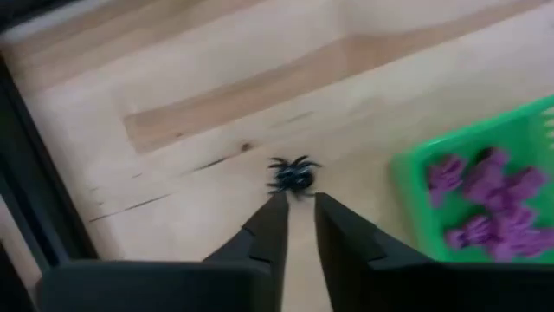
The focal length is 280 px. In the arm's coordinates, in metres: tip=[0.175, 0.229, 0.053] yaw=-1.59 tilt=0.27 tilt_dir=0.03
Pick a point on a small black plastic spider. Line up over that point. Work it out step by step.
Small black plastic spider: pixel (293, 177)
Where the gripper would land: (297, 182)
Offset right in the image ~ -0.002 m
Offset up in the image ~ 0.003 m
Image right, in the arm's axes = (cos(yaw), sin(yaw)) = (cos(-1.59), sin(-1.59)) = (-0.019, -1.000)
Image up, in the arm's axes = (-sin(yaw), cos(yaw)) = (1.000, -0.019)
Move = offset right * image right + offset up * image up = -0.002 * (-0.019, -1.000) + 0.003 * (1.000, -0.019) = (0.003, 0.002) m
Target = tip + move = (0.175, 0.229) + (0.003, 0.002) = (0.178, 0.231) m
Distance to move = sqrt(0.003**2 + 0.002**2) = 0.004 m
Lined up before the move (within 0.02 m)? 0.004 < 0.02, so yes
